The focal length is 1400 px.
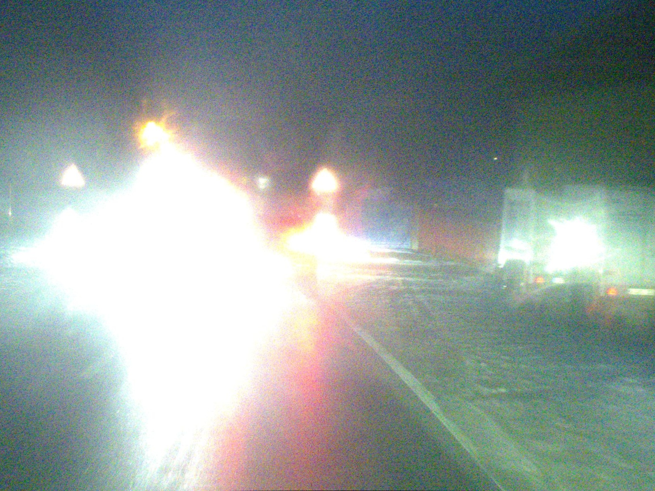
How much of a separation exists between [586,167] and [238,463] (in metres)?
26.2

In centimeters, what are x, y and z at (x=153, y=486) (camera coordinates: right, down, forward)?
(-101, 139, 815)

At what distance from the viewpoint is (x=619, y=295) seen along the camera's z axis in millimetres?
25691

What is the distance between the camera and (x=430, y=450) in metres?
9.47

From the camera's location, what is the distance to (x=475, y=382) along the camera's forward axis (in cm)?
1317

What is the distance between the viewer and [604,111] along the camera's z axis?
108ft

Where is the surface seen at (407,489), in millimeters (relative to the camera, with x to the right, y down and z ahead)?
(454, 1374, 7957)

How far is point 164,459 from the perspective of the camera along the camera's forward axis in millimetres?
9017

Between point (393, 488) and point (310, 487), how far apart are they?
488mm

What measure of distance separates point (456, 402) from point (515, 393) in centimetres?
56

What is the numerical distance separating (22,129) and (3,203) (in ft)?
10.8

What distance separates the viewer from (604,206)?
26.4 m

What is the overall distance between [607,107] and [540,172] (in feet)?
17.6

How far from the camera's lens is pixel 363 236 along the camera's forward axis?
53180 mm

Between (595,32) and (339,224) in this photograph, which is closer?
(595,32)

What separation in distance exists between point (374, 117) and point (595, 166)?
2033cm

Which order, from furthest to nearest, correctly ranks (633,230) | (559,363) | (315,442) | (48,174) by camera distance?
(48,174) > (633,230) > (559,363) > (315,442)

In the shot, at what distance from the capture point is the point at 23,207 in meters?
53.6

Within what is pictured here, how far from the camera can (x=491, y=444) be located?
31.1 ft

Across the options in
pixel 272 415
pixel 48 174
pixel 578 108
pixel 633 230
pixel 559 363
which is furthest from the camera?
pixel 48 174

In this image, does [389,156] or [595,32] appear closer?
[595,32]

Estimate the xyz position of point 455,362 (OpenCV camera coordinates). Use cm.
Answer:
(137, 125, 1503)

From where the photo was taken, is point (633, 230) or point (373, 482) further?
point (633, 230)
